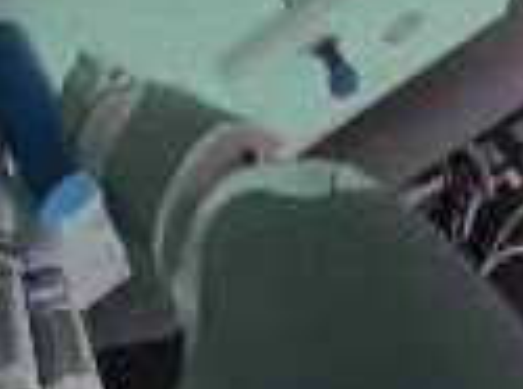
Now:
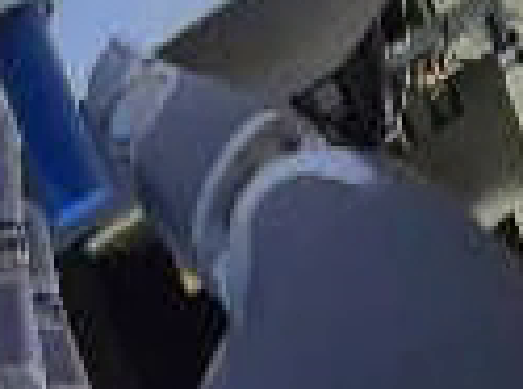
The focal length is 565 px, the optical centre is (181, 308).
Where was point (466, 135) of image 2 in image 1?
out of view
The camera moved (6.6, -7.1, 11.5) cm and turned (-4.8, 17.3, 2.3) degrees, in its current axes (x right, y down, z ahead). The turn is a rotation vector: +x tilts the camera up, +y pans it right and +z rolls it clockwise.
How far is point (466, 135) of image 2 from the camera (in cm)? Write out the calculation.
Match in image 1: out of view, so can't triangulate
Depth by eye ~ 141.2 cm
